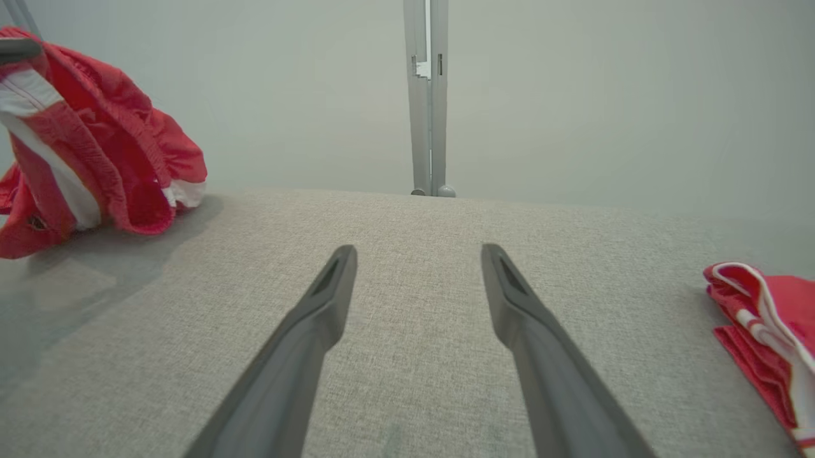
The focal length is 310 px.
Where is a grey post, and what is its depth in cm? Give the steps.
Location: (421, 95)
Opposite edges: (409, 99), (447, 98)
Apparent size = √((447 − 409)² + (99 − 98)²) = 38 px
True size ≈ 7.5 cm
Depth = focal length × true size ÷ apparent size = 310 × 7.5 ÷ 38 = 61.2 cm
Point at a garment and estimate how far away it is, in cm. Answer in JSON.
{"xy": [95, 147], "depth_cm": 26.8}
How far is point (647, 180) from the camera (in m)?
0.59
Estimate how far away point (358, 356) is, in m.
0.19
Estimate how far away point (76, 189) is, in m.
0.29
